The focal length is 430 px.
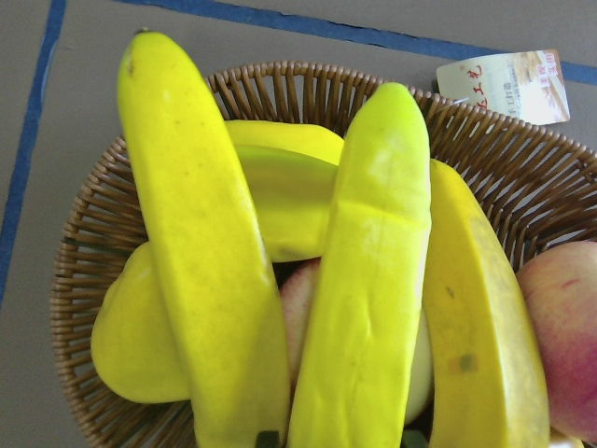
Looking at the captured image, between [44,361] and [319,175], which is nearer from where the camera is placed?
[319,175]

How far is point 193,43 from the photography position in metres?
0.25

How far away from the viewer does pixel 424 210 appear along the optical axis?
13.8 centimetres

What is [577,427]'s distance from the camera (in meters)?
0.16

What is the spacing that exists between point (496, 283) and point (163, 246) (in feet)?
0.38

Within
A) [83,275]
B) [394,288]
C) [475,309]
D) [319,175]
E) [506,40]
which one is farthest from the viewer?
[506,40]

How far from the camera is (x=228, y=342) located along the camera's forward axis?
0.452ft

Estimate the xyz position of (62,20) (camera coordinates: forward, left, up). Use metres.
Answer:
(0.256, 0.142, 0.121)

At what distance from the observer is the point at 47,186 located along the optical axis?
0.25 metres

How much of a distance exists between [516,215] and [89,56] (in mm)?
260

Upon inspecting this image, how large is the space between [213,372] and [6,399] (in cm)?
19.3

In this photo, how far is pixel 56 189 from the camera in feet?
0.83

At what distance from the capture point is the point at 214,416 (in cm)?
13.9

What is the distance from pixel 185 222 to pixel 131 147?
0.03m

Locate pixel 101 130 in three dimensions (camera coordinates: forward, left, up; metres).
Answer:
(0.254, 0.117, 0.054)

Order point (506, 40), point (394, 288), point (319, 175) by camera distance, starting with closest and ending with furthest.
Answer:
1. point (394, 288)
2. point (319, 175)
3. point (506, 40)

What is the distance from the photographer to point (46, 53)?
25.6 cm

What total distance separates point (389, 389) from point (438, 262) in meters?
0.06

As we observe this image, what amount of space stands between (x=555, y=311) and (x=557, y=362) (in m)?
0.02

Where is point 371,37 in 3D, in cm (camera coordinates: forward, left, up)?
(25.0, -4.2, 10.7)

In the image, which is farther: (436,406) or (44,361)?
(44,361)

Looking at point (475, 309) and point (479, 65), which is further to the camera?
point (479, 65)

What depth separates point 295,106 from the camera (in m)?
0.22
